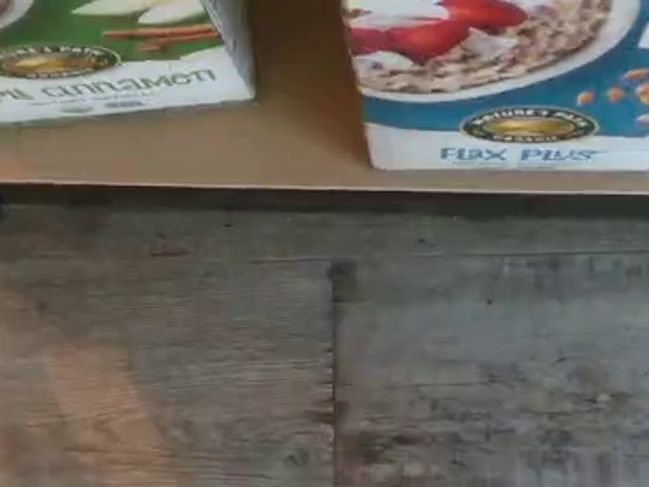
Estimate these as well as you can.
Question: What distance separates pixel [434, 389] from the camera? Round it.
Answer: 21 inches

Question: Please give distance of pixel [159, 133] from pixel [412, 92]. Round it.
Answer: 6 inches

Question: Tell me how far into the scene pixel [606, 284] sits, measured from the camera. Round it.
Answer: 21 inches

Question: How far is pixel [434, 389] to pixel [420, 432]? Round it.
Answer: 1 inch

